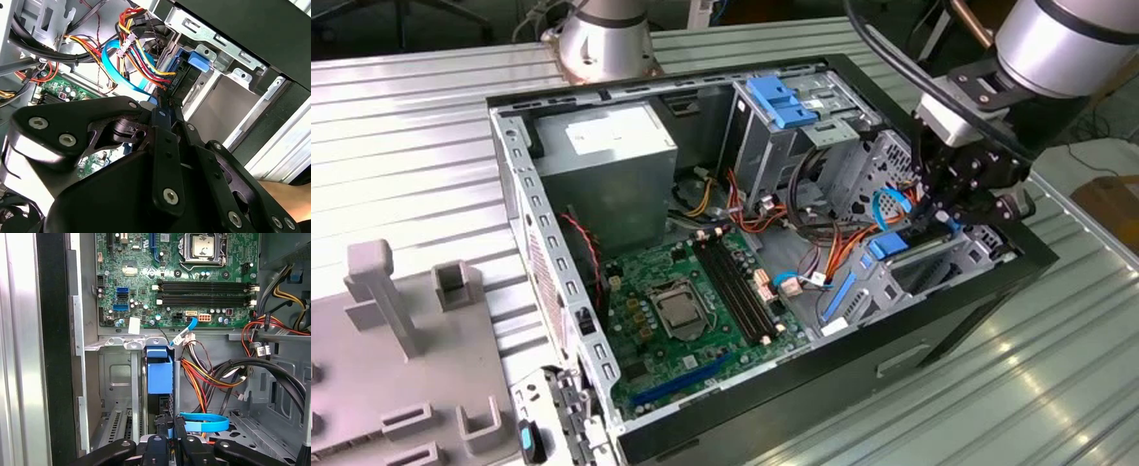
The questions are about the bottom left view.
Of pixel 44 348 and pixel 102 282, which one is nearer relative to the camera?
pixel 44 348

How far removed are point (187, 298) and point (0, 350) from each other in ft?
0.78

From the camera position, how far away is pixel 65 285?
0.443 ft

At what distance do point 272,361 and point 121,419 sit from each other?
230 millimetres

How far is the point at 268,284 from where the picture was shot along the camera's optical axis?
0.31m

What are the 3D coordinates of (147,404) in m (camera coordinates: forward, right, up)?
(0.171, -0.007, -0.047)

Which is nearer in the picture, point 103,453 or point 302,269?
point 103,453

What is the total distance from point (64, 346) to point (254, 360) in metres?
0.23

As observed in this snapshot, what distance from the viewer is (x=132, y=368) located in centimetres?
16.4

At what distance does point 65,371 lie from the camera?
14.1 centimetres

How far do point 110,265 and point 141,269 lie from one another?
0.05 m

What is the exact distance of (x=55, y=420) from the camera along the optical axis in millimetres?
144

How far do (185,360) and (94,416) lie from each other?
0.15m

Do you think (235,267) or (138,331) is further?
(235,267)

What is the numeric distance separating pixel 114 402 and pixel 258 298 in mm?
293

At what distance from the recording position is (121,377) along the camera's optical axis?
32.0 cm

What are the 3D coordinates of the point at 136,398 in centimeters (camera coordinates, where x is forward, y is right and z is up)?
(16.6, -1.6, -4.0)

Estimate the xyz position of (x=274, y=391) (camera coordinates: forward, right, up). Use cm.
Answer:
(27.4, 17.1, -5.7)

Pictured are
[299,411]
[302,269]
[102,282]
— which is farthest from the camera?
[302,269]

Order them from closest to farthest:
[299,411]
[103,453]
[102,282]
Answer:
1. [103,453]
2. [299,411]
3. [102,282]

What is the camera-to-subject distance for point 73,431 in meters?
0.15

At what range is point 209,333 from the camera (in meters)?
0.32

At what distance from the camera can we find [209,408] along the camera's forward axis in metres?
0.34
